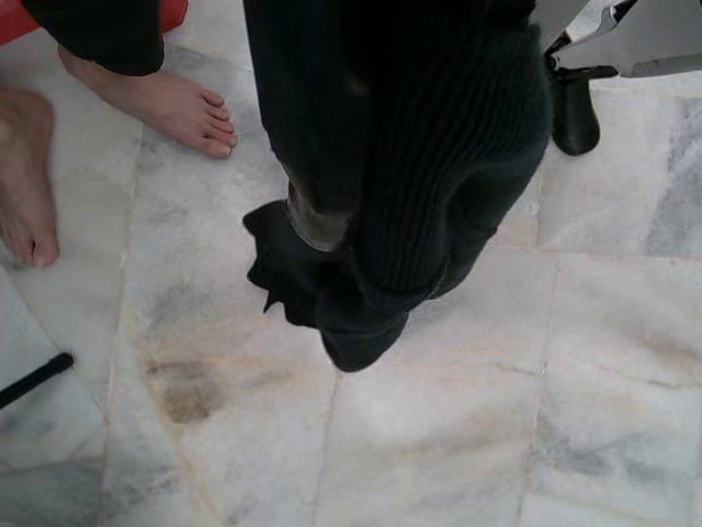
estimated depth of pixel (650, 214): 0.653 m
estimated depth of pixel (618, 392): 0.675 m
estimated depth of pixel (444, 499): 0.666 m
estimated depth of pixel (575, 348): 0.667 m
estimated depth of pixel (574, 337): 0.667 m
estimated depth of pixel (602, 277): 0.668 m
